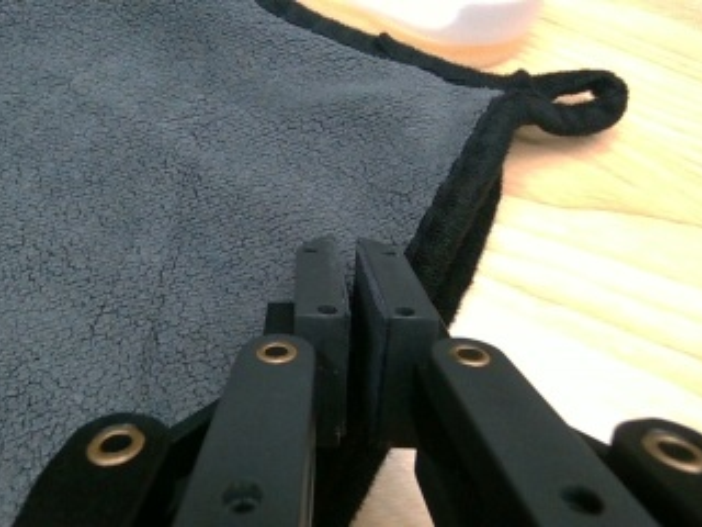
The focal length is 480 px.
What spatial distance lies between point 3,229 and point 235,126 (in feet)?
0.20

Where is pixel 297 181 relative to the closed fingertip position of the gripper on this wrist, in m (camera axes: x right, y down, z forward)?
(-0.011, -0.026, 0.001)

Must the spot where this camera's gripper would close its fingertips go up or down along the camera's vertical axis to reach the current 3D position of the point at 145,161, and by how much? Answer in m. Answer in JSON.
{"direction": "up", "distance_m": 0.031}

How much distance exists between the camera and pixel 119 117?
0.12m

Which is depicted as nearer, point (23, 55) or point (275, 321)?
point (275, 321)

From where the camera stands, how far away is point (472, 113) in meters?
0.13

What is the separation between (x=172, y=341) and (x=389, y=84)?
0.09 metres

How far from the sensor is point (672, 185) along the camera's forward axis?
15.3 cm

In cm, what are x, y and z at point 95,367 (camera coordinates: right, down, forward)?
(-4.7, 1.9, 8.4)

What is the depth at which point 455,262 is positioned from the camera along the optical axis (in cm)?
10.6

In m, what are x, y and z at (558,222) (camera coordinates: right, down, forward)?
(0.058, -0.011, 0.140)

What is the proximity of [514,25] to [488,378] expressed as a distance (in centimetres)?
13.4

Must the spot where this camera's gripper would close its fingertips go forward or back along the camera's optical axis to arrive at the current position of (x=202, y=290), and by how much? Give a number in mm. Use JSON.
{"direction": "back", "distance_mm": 18}

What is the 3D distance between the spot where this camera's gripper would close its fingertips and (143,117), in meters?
0.07

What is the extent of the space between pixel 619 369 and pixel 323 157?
0.09m

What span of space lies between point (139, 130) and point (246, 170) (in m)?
0.03

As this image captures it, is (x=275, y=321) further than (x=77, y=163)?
No

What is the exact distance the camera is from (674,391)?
119 mm

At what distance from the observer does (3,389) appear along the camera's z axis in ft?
0.26

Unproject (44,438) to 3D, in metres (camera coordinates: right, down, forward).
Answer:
(-0.053, 0.030, 0.077)

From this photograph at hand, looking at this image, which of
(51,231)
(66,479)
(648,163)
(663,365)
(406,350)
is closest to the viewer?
(66,479)

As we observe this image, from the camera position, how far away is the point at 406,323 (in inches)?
2.87

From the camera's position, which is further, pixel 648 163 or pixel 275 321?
pixel 648 163

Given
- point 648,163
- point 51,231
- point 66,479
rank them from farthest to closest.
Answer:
1. point 648,163
2. point 51,231
3. point 66,479

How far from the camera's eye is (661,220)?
0.477ft

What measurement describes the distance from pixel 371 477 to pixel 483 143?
0.08 m

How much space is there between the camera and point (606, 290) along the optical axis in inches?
5.14
